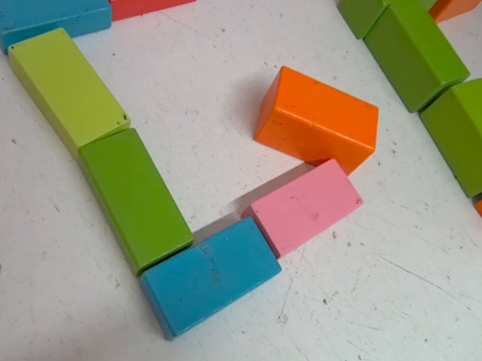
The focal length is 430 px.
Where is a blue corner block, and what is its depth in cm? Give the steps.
Location: (209, 275)
Edge pixels: (153, 308), (268, 245)
Apparent size = √((268 - 153)² + (308 - 245)²) = 131 px
Real size ≈ 6.0 cm
Distance = focal length × real size / apparent size = 430 × 6.0 / 131 = 19.7 cm
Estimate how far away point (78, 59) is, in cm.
21.1
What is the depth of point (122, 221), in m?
0.188
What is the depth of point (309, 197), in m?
0.217
